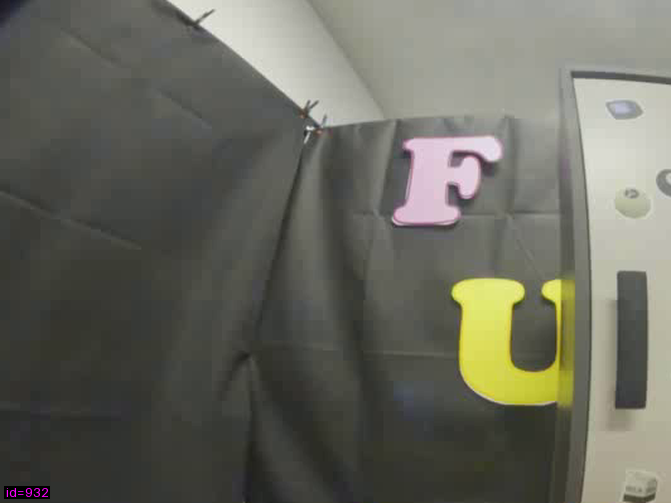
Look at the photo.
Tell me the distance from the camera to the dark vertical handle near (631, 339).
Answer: 0.288 m.
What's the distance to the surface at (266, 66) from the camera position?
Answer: 1.605 m.
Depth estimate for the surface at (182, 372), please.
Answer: 0.853 m.
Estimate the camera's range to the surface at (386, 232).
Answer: 1.092 m.
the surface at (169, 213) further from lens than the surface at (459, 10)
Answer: No.
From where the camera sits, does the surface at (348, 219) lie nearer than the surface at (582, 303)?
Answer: No.
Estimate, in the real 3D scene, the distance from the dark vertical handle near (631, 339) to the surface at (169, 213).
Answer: 0.930 m.
